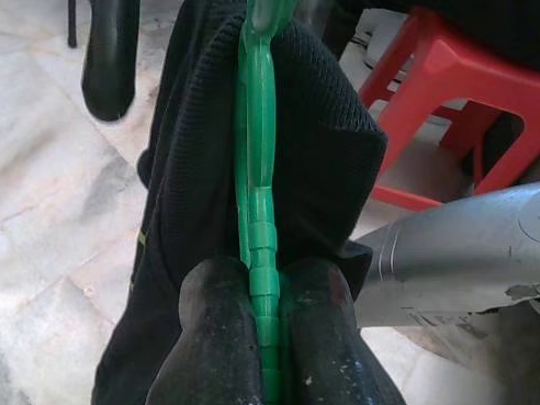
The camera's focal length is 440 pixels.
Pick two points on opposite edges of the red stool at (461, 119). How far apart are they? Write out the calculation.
Actual span ~ 38.3 cm
Edge pixels: (371, 74), (535, 157)
Span in pixels = sqrt((535 - 371)**2 + (157 - 74)**2) = 184 px
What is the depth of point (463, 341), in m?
0.945
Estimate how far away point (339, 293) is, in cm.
7.9
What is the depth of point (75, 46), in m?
1.159
